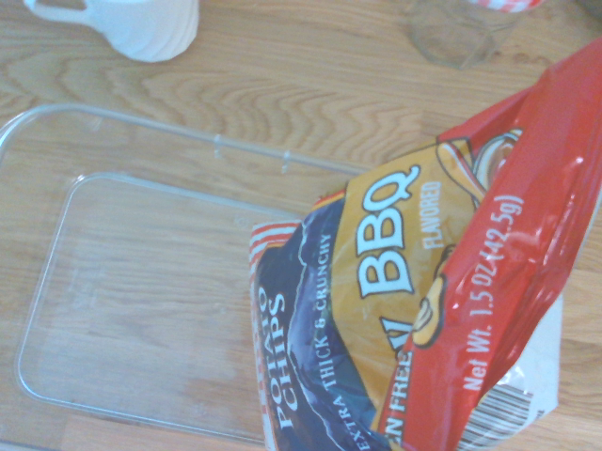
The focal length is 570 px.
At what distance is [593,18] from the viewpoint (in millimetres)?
470

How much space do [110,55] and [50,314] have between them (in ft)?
0.604

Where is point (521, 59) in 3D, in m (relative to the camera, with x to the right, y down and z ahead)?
(0.173, -0.131, 0.450)

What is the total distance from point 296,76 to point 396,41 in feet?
0.276

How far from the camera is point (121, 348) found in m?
0.360

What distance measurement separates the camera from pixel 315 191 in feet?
1.317

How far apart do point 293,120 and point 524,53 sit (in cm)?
19.5

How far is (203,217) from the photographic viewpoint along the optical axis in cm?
38.8

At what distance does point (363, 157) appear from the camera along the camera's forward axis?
41.2 cm

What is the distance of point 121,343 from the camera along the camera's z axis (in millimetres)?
361

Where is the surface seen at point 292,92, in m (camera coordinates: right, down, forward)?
(-0.006, -0.099, 0.419)

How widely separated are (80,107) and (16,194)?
7.3 cm

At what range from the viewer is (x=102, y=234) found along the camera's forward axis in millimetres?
377

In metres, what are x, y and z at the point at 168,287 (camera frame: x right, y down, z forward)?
(-0.086, 0.039, 0.373)

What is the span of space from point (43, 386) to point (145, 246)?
0.104 meters

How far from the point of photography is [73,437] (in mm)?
343

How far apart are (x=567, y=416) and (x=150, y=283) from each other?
0.290 m

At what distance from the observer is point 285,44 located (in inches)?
16.84
